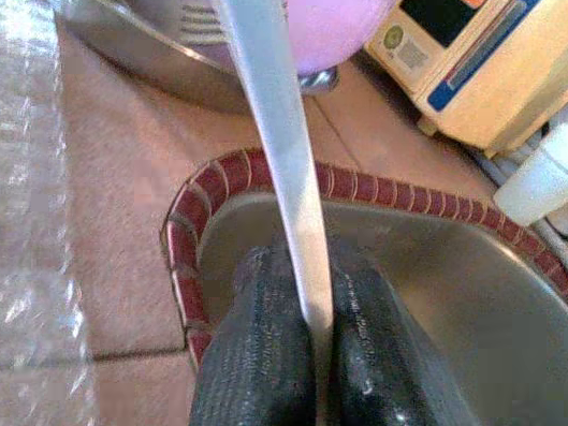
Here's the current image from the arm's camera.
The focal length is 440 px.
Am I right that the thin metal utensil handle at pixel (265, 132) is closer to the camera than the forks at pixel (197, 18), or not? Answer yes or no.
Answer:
yes
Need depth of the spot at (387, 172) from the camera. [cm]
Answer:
28.0cm
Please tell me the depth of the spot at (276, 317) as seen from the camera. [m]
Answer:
0.065m
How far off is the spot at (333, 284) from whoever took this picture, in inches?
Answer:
2.8in
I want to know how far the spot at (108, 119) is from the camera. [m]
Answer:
0.159m
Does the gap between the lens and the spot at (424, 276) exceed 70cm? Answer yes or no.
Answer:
no
